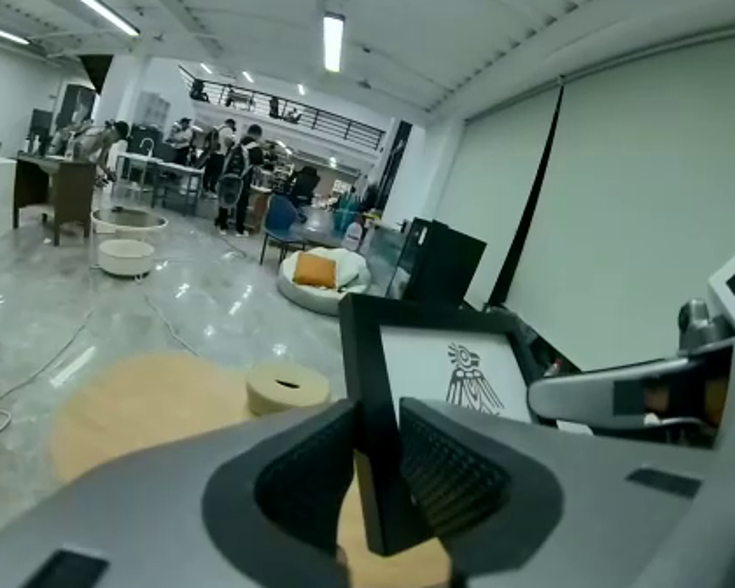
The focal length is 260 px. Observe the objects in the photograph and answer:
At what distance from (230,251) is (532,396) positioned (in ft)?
10.953

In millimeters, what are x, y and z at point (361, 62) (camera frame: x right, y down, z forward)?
(-90, -2973, 2676)

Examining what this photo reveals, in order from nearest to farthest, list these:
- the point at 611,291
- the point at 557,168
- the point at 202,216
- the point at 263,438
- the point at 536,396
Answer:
the point at 263,438
the point at 536,396
the point at 611,291
the point at 557,168
the point at 202,216

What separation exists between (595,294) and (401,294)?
3.720 ft

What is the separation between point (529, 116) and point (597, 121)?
79.5 cm

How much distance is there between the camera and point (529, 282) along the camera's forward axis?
171.4 centimetres

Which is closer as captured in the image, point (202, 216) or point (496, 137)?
point (496, 137)

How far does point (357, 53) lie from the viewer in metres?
2.498

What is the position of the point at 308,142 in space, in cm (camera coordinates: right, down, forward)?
(-149.1, -378.6, 593.1)

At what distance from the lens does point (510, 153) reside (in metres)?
2.050

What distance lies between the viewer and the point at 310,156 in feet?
20.060

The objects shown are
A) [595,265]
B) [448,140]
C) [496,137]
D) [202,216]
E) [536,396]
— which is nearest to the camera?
[536,396]

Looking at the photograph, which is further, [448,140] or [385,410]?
[448,140]

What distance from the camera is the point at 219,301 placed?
189.1 cm

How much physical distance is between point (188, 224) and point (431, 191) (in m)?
3.476

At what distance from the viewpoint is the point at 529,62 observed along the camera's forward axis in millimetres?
1537

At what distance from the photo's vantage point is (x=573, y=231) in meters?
1.385

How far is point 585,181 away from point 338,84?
382.1cm

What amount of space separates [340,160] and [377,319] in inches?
273.01

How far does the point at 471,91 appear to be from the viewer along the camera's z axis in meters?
2.418

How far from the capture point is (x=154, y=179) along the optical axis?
3557mm

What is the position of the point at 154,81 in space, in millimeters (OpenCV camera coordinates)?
(-4448, -4282, 3574)

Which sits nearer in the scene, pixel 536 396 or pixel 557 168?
pixel 536 396
